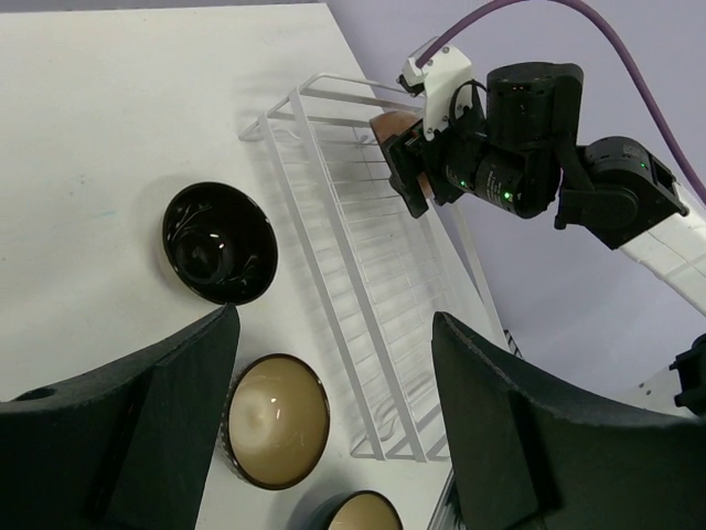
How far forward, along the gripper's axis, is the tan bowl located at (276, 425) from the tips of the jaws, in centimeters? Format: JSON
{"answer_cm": 6.7}
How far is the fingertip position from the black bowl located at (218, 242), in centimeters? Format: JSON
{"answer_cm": 30.3}
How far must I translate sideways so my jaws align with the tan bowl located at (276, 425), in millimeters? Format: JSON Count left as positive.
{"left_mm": 68}
